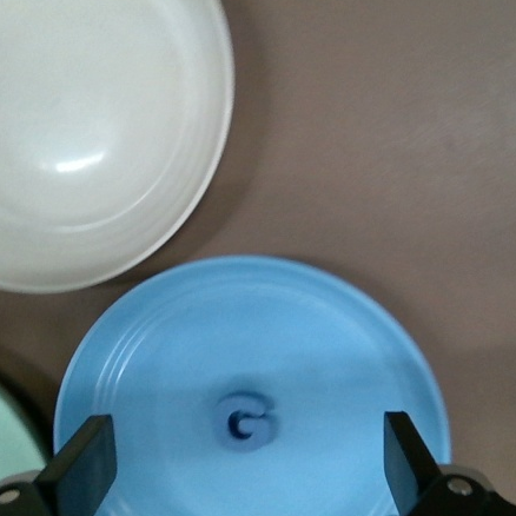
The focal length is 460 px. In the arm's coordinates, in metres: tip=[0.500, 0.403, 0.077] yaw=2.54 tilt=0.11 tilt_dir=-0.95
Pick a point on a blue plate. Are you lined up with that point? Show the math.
Blue plate: at (247, 375)
Spot straight below the gripper: (272, 358)
Gap right in the image ≈ -0.013 m
Gap up in the image ≈ -0.009 m
Image right, in the arm's axes = (cos(yaw), sin(yaw)) = (cos(2.54), sin(2.54)) = (-0.824, 0.566)
Image up, in the arm's axes = (-sin(yaw), cos(yaw)) = (-0.566, -0.824)
Move = gap right × image right + gap up × image up = -0.013 × (-0.824, 0.566) + (-0.009) × (-0.566, -0.824) = (0.016, 0.000) m
Target = tip + move = (0.500, 0.403) + (0.016, 0.000) = (0.516, 0.403) m
Distance to move = √(0.016² + 0.000²) = 0.016 m
Lined up (within 0.02 m)? 0.016 < 0.02, so yes
